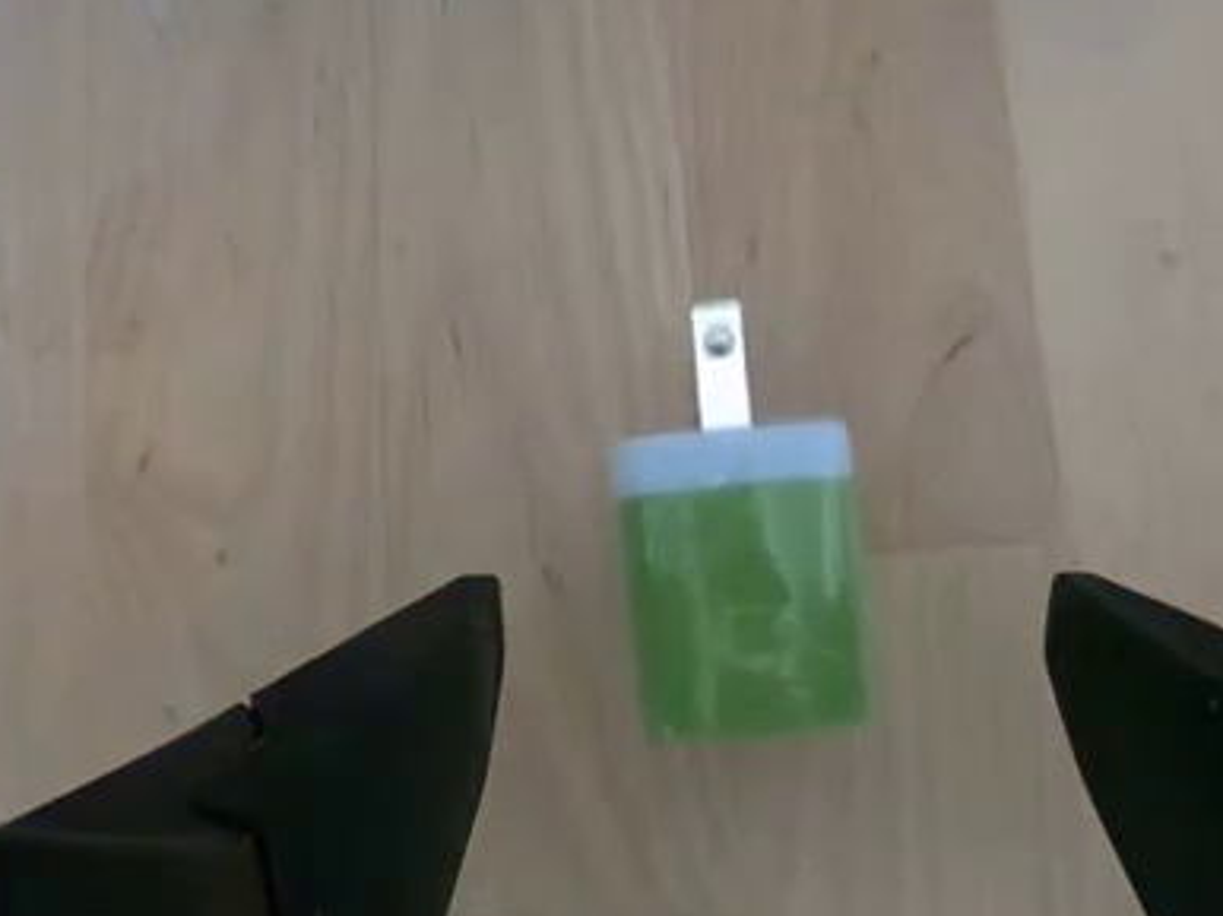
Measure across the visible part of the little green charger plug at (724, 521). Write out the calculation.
Physical size ≈ 2.7 cm
Edges: (621, 532), (855, 508)
Apparent size = sqrt((855 - 621)^2 + (532 - 508)^2) = 235 px
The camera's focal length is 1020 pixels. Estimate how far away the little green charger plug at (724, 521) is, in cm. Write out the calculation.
Depth = focal length * physical size / apparent size = 1020 * 2.7 / 235 = 11.7 cm
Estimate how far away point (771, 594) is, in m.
0.115
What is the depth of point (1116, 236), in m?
0.146
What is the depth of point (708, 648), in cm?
11.7
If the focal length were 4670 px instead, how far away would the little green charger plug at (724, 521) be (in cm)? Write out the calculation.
Depth = focal length * physical size / apparent size = 4670 * 2.7 / 235 = 53.7 cm
